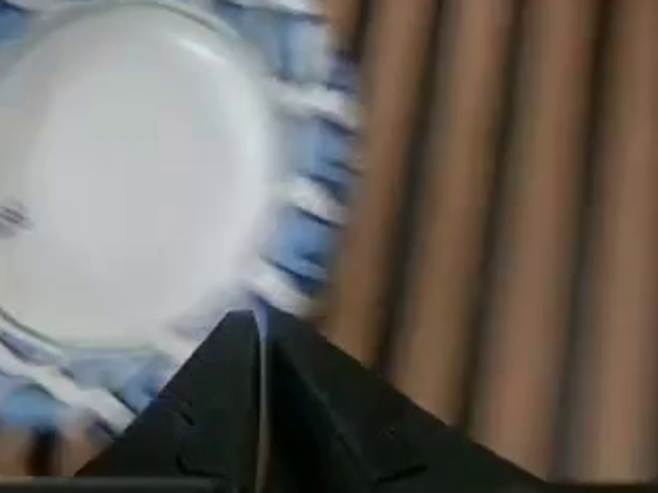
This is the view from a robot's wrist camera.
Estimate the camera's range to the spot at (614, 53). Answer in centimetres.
25.4 centimetres

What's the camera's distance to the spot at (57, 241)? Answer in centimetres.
23.6 centimetres

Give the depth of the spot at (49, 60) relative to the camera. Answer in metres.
0.242 metres

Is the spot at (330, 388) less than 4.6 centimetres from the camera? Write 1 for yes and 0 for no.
0

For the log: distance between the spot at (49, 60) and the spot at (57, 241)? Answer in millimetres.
70 millimetres

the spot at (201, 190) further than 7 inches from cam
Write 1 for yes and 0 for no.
1

